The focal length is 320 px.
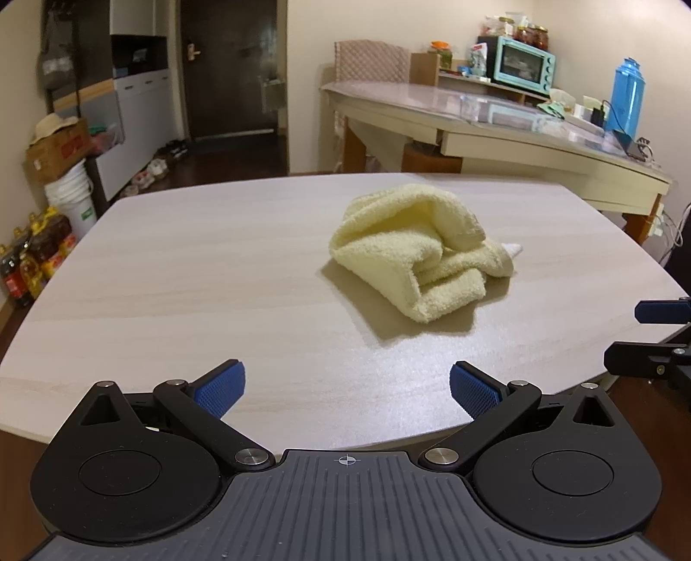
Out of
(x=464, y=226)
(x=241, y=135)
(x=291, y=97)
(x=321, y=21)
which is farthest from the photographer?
(x=241, y=135)

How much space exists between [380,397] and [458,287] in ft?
0.34

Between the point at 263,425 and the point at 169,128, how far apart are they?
10.818 feet

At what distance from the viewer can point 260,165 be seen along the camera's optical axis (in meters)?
2.27

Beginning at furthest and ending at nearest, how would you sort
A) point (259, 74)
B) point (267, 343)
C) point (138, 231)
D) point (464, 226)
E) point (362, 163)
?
point (259, 74) > point (362, 163) > point (138, 231) > point (464, 226) > point (267, 343)

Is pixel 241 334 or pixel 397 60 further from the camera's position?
pixel 397 60

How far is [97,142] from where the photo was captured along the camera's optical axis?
4.703ft

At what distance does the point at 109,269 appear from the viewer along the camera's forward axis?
268 mm

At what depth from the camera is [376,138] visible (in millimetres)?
715

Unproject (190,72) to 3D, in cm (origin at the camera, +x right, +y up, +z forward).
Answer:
(-158.4, 217.1, 248.6)

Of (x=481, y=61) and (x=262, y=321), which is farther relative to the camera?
(x=481, y=61)

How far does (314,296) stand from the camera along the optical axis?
0.25m

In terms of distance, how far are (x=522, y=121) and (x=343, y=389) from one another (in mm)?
690

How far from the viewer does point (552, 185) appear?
500 mm

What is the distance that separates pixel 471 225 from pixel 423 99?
0.51 meters

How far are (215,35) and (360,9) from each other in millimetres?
1895

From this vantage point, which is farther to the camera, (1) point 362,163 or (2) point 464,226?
(1) point 362,163

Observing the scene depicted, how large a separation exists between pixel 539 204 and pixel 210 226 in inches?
18.01

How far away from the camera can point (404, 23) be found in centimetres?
140.3

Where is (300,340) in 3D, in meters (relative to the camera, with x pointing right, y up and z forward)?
(-0.030, -0.037, 0.214)

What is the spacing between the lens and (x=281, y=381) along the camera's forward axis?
189mm

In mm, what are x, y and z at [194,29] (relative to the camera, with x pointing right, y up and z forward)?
(-1518, 2556, 2194)

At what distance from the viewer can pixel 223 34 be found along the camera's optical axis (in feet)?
7.51
